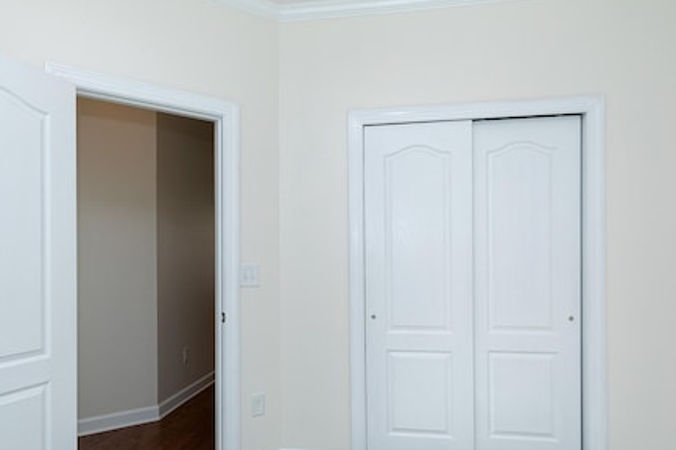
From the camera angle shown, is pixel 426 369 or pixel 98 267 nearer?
pixel 426 369

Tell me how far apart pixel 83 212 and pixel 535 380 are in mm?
3147

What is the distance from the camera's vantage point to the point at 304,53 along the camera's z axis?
3381 millimetres

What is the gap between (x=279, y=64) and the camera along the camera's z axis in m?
3.39

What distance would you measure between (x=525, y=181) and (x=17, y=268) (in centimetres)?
257

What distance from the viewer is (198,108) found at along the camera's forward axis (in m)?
3.00

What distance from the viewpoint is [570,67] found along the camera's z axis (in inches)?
124

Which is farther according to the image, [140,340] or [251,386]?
[140,340]

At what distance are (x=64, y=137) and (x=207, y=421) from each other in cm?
263

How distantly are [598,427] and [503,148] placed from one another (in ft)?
5.18

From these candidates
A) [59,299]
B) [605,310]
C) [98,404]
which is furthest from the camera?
[98,404]

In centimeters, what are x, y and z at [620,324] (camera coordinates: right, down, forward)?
(148, 53, 301)

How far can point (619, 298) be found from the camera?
9.90 ft

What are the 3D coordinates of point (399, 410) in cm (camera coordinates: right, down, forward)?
(36, 108, 322)

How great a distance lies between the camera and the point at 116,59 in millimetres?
2716

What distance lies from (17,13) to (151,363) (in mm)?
2659

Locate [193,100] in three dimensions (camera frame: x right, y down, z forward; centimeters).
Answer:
(-77, -66, 298)

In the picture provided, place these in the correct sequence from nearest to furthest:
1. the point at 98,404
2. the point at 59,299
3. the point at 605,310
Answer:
the point at 59,299, the point at 605,310, the point at 98,404

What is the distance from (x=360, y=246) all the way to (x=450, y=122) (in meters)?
0.86

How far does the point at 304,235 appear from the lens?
10.9 ft

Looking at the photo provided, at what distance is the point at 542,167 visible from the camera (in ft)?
10.5

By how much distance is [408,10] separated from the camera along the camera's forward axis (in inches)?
129
